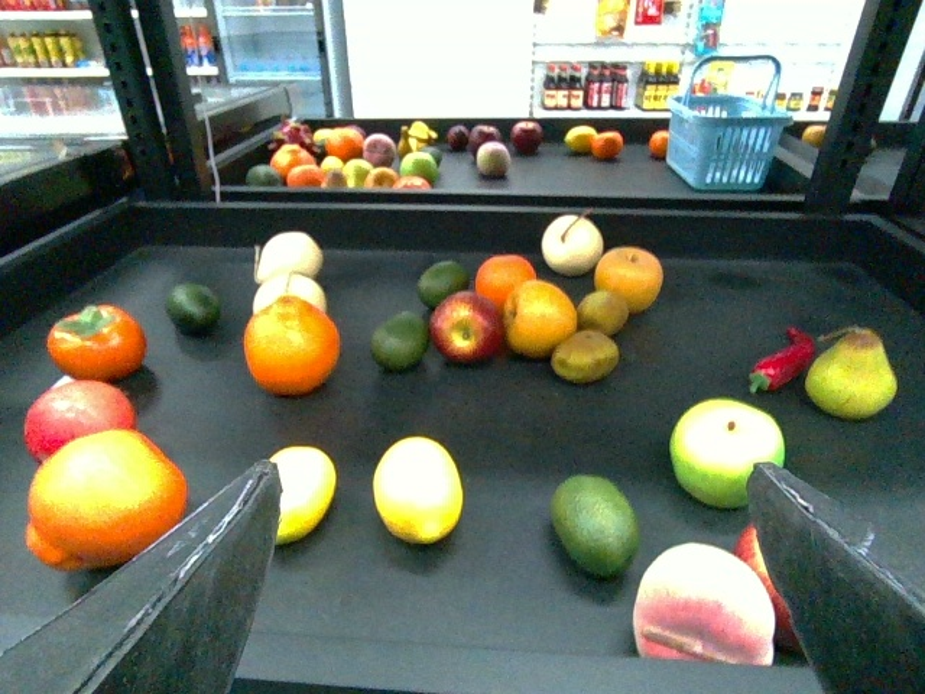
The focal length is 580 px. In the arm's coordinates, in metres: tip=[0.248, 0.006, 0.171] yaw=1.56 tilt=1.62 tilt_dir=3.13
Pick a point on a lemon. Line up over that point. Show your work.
Lemon: pixel (418, 489)
Going straight down, the gripper lands: below the picture
Offset right in the picture ≈ -0.049 m
Offset up in the picture ≈ 0.254 m
Picture right, in the arm's axes = (cos(yaw), sin(yaw)) = (cos(1.56), sin(1.56)) = (0.011, 1.000)
Picture up, in the arm's axes = (-sin(yaw), cos(yaw)) = (-1.000, 0.011)
Move = offset right × picture right + offset up × picture up = -0.049 × (0.011, 1.000) + 0.254 × (-1.000, 0.011) = (-0.255, -0.046) m
New position = tip + move = (0.248, 0.006) + (-0.255, -0.046) = (-0.007, -0.040) m
Distance to move = √((-0.255)² + (-0.046)²) = 0.259 m
Lined up already (within 0.02 m)? 0.259 ≥ 0.02, so no
